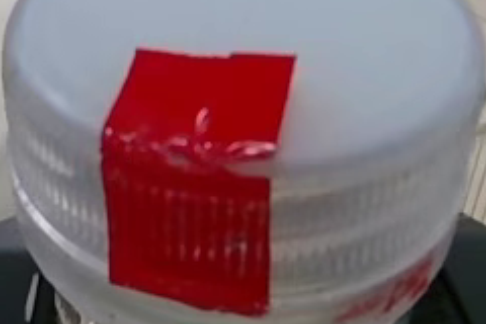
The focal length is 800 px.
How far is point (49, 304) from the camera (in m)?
0.072
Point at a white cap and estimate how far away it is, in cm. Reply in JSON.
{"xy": [246, 120], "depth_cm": 5.4}
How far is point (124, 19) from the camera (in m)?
0.063
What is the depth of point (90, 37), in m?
0.062
